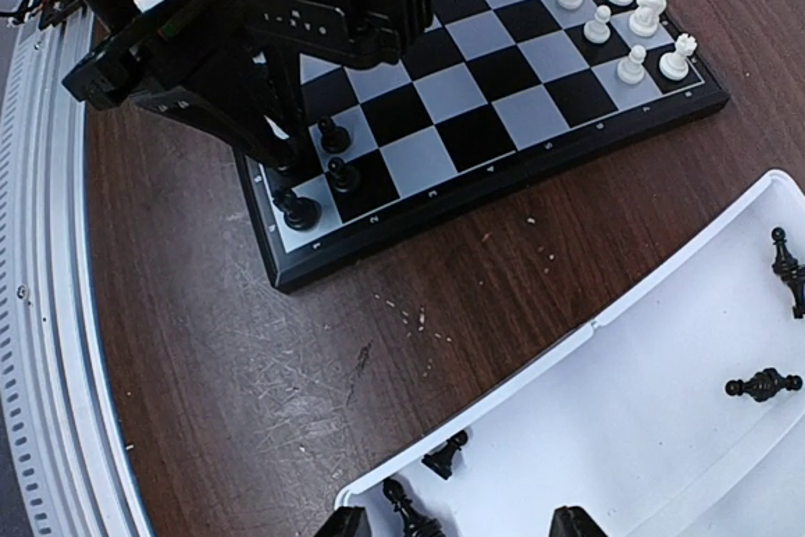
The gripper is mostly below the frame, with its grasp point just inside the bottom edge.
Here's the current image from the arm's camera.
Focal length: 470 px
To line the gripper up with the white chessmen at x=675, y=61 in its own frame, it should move 0.12 m right and 0.11 m up.
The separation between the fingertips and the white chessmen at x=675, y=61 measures 0.26 m.
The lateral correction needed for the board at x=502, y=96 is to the right.
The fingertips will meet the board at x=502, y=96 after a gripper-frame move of 0.02 m right, 0.08 m up and 0.20 m forward.
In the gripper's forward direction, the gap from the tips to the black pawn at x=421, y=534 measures 0.07 m.
